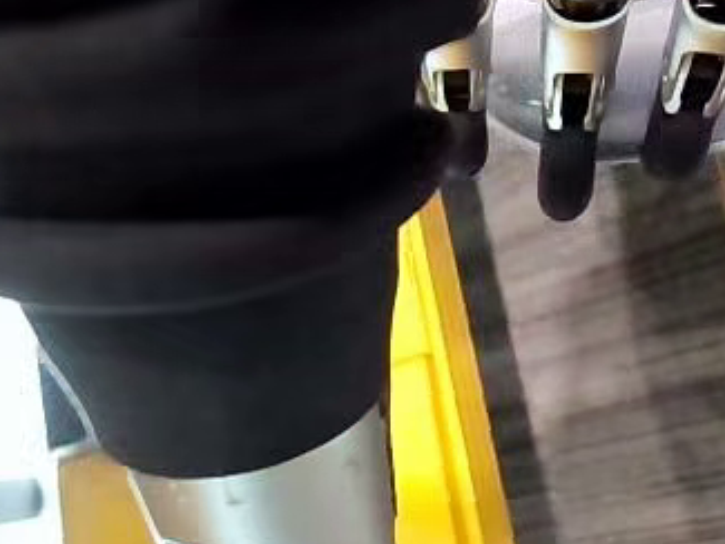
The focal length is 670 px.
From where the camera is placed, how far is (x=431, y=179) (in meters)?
0.067

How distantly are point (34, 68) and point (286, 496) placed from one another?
0.043m

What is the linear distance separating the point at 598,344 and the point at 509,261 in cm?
12.4

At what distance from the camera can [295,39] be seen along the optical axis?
52 mm

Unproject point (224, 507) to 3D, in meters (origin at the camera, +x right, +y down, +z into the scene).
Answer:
(-0.013, 0.024, 0.069)

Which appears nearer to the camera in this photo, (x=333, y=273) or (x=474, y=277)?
(x=333, y=273)

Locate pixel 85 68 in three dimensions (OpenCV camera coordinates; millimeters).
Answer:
(-18, -14, 51)

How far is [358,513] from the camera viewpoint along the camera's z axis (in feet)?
0.241

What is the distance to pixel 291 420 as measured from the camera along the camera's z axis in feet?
0.216

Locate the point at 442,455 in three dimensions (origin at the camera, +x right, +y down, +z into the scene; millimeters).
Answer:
(58, 132, 473)

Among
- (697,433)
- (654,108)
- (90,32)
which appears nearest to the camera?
(90,32)

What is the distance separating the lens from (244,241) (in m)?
0.056

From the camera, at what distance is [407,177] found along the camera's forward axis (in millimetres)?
64

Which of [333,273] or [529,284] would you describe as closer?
[333,273]

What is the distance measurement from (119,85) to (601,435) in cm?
60.5

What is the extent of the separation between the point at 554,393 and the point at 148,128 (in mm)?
612

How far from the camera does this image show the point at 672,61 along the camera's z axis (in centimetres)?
13.7

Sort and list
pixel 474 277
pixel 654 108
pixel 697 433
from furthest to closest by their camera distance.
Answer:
pixel 474 277
pixel 697 433
pixel 654 108

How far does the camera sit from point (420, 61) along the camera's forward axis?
6.6 centimetres

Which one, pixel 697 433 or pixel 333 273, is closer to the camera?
pixel 333 273

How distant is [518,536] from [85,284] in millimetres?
635

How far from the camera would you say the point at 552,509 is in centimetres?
60.1
